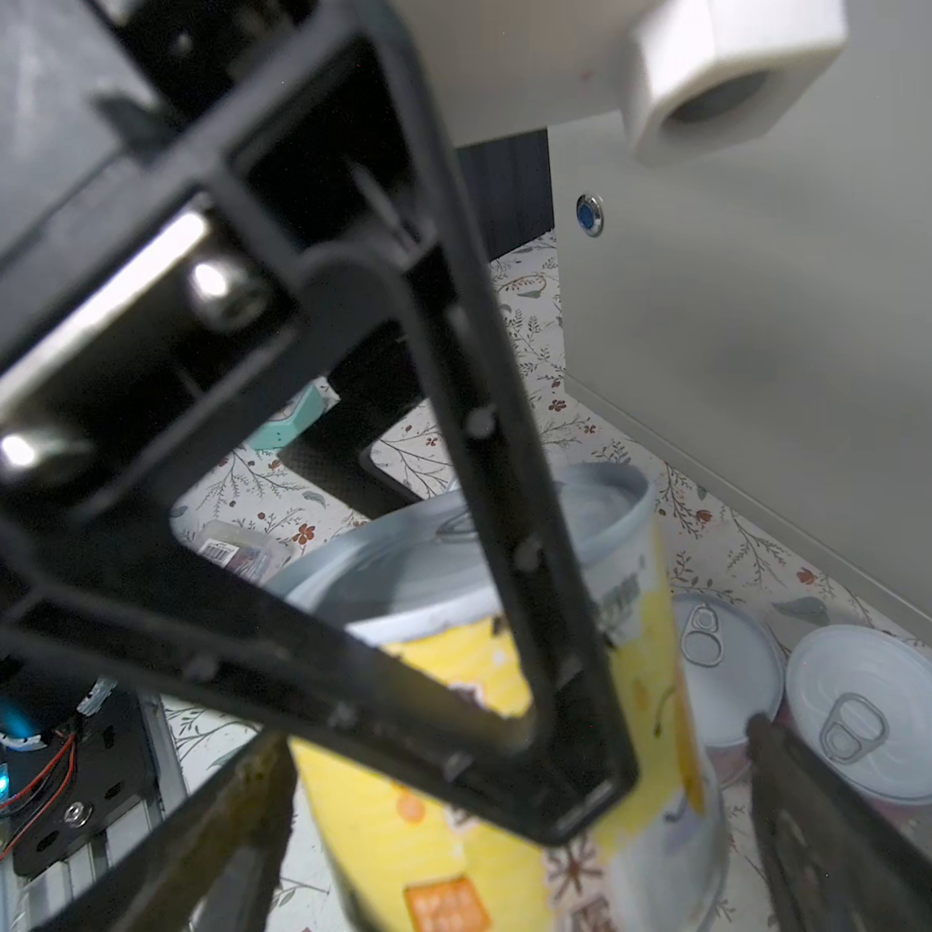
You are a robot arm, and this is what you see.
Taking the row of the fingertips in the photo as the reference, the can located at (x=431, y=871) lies below it.
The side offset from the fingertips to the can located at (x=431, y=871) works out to 0.5 inches to the left.
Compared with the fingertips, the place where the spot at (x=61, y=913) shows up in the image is lower.
